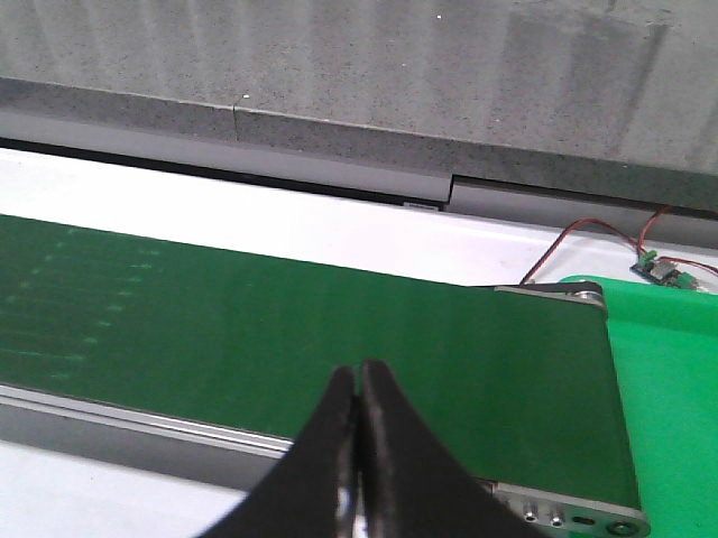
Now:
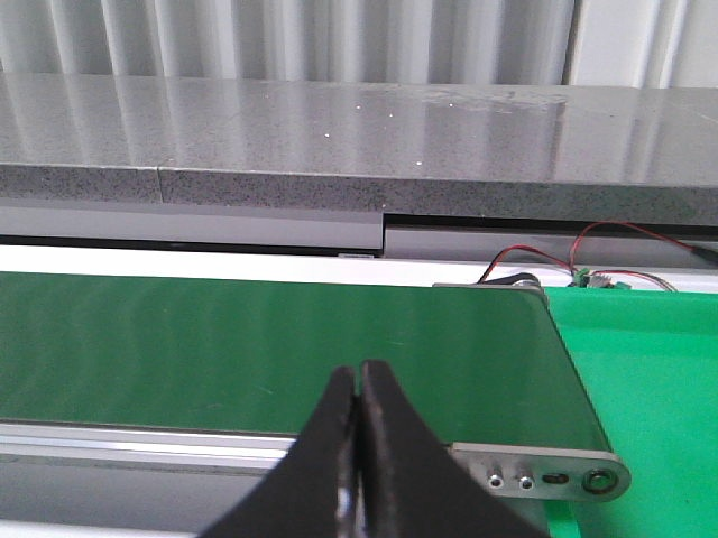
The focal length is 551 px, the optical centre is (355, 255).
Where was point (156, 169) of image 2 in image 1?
[232, 109]
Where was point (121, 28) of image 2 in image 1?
out of view
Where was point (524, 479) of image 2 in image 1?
[556, 519]
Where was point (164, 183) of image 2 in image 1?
[239, 123]
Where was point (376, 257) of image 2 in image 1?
[440, 210]
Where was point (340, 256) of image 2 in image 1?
[405, 205]
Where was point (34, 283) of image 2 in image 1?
[128, 245]
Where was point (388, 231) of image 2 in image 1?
[456, 187]
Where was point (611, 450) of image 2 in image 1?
[640, 506]
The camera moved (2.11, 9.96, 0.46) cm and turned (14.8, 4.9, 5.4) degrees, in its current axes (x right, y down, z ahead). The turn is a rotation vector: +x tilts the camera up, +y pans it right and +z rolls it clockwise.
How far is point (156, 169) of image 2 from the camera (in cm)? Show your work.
Match in image 1: (232, 109)
Lens distortion: small
Corrected for the turn = (232, 109) rotated by (-14.8, -4.9, -5.4) degrees = (179, 267)
Shift in y = 267 − 169 = 98 px
Pixels from centre = 267 − 255 = 12 px
Depth = (focal length × move down − pixels from centre × move ahead) ÷ shift = (551 × 9.96 − 12 × 0.46) ÷ 98 = (5487.96 − 5.52) ÷ 98 = 5482.44 ÷ 98 = 55.9 cm
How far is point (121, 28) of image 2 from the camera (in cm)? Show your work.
Match in image 1: out of view, so can't triangulate
Depth ≈ 104.4 cm
